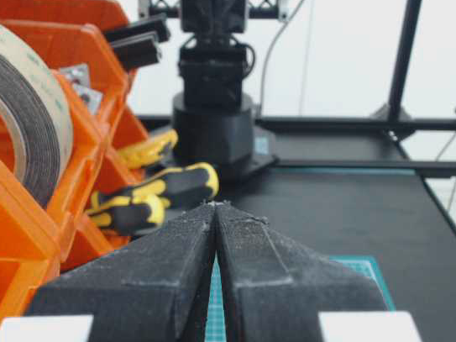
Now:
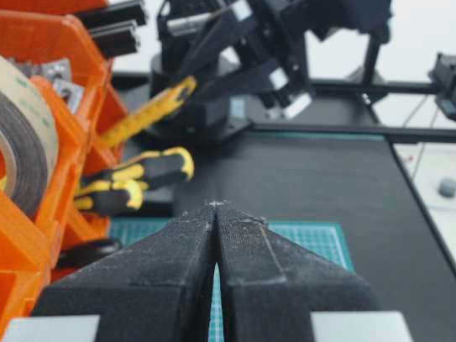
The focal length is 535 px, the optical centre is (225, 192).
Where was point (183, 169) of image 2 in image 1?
[208, 184]
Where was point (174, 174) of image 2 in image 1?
[198, 189]
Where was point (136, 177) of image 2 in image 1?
[157, 193]
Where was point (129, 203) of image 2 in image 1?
[150, 219]
